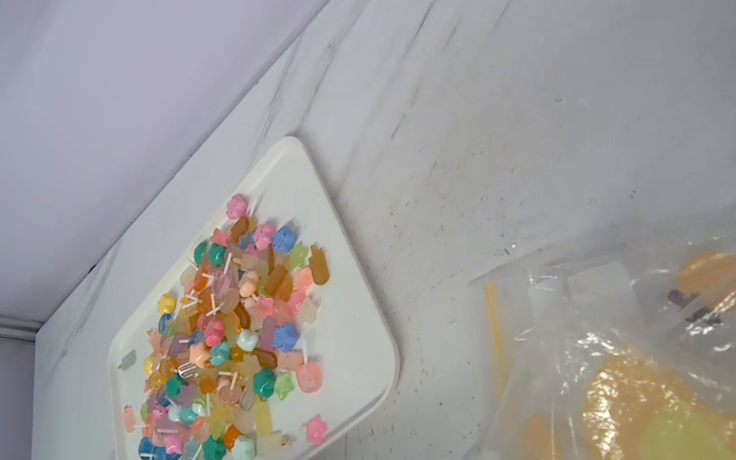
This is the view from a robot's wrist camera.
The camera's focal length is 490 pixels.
[request] How far is pixel (213,85) from me, looking through this camera?
[reply] Maybe 23.1 inches.
[request] In this picture, how far from the camera is pixel (120,316)?
[reply] 24.7 inches.
[request] Quick one: depth of pixel (694,405)?
[reply] Looks like 8.2 inches.
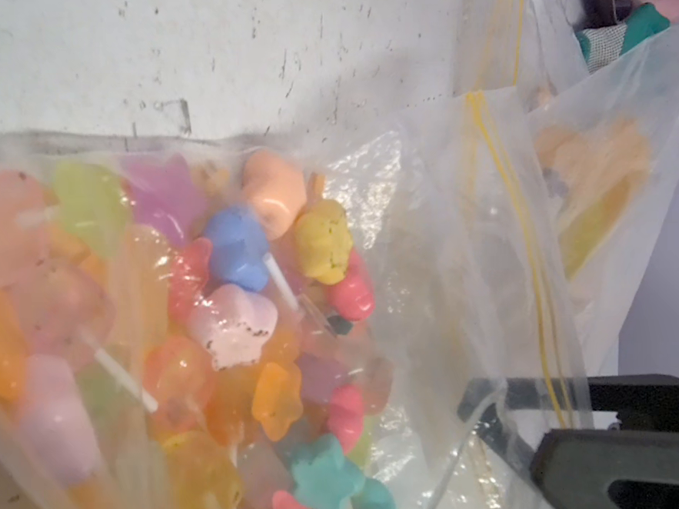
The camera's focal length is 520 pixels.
[request] How far is pixel (281,257) from me, looking through this camera?
[reply] Maybe 5.9 inches.
[request] In this picture, how far from the camera is pixel (364,104)?
[reply] 8.2 inches.
[request] Quick one: depth of pixel (350,136)?
[reply] Looks like 7.9 inches.
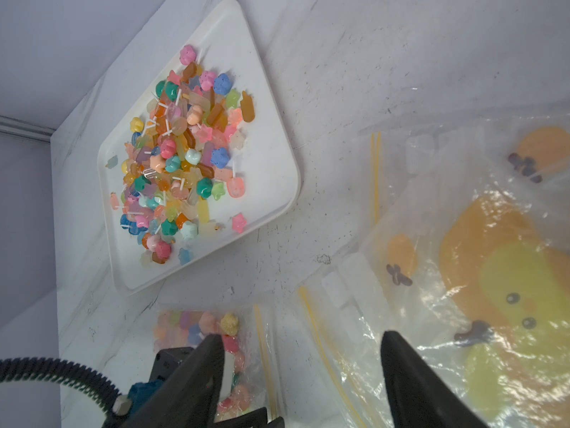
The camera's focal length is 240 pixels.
[request] How far is pixel (18,215) from me, looking through this camera?
[reply] Maybe 23.7 inches.
[request] In this picture, how far from the camera is pixel (310,96)?
[reply] 9.7 inches.
[request] Quick one: depth of pixel (520,173)?
[reply] Looks like 6.1 inches.
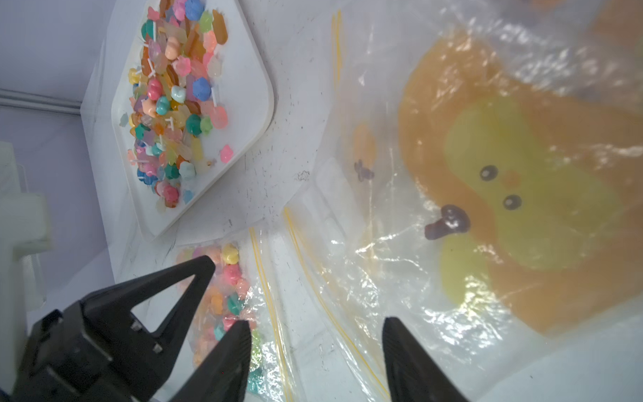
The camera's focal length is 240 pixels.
[request] How far is pixel (579,18) from me, looking through this camera?
[reply] Maybe 4.5 inches.
[request] In this picture, how far from the camera is pixel (125,353)?
[reply] 5.6 inches.
[request] Quick one: depth of pixel (75,123)?
[reply] Looks like 25.0 inches.
